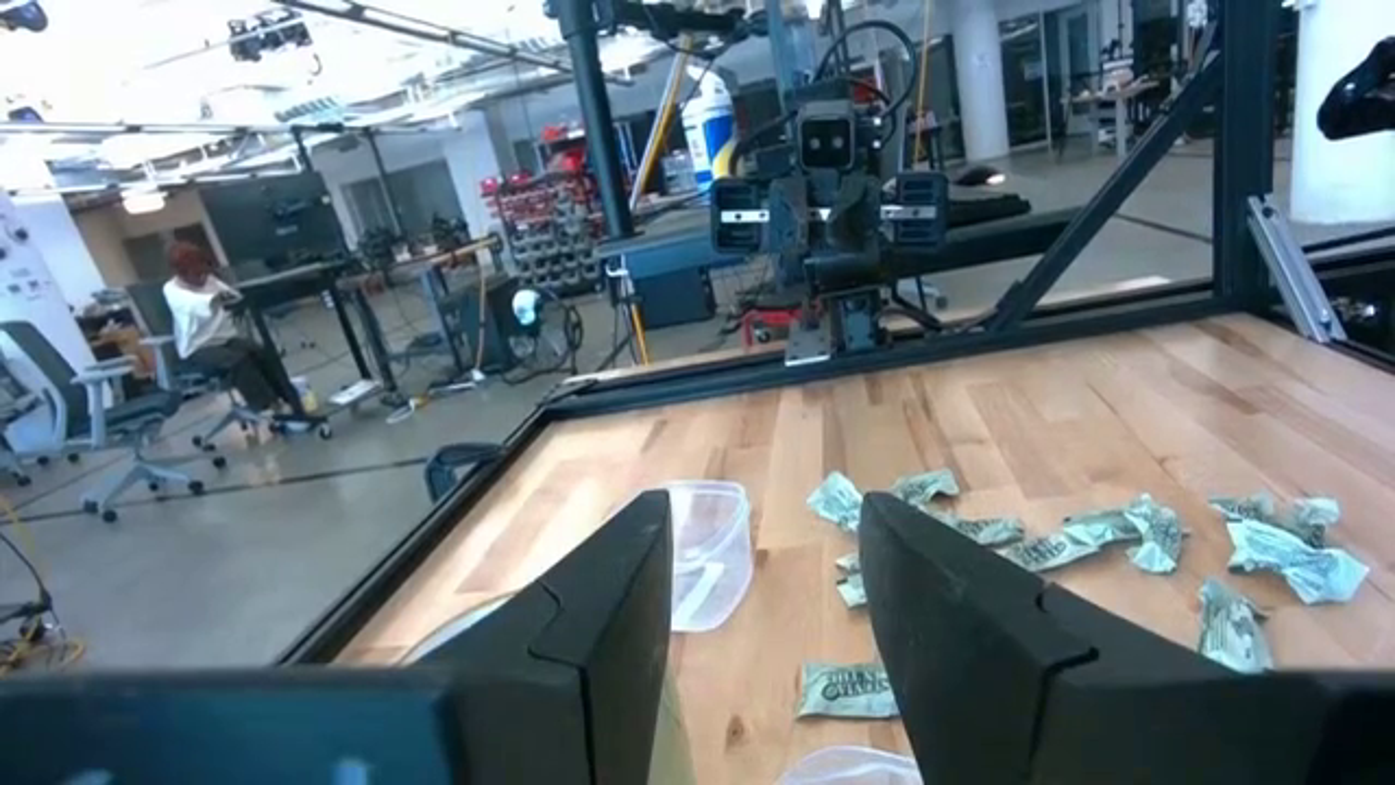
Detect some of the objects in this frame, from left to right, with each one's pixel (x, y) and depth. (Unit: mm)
gray office chair: [16, 402]; 3122 mm
gray office chair: [83, 424]; 3231 mm
black standing desk: [260, 295]; 3506 mm
black standing desk: [454, 315]; 3444 mm
clear plastic container: [713, 561]; 399 mm

